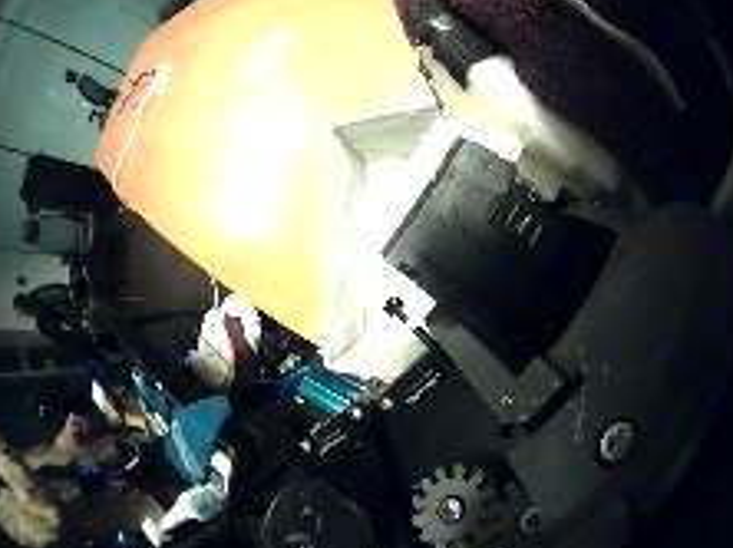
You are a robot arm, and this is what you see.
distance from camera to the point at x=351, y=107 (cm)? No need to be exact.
47 centimetres
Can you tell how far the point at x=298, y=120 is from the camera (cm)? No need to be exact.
51 centimetres
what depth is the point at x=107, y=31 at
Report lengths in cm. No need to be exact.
141 centimetres
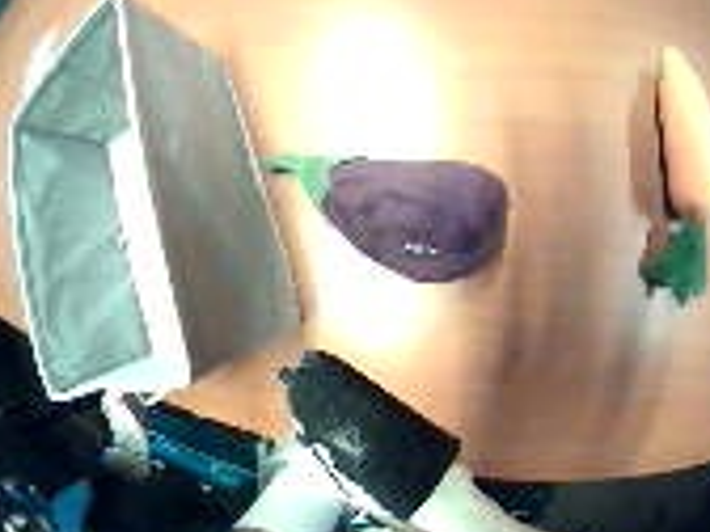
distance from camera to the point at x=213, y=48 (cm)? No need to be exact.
33 centimetres
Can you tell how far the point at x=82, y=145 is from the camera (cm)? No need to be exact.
32 centimetres
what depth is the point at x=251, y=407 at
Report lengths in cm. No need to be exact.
34 centimetres
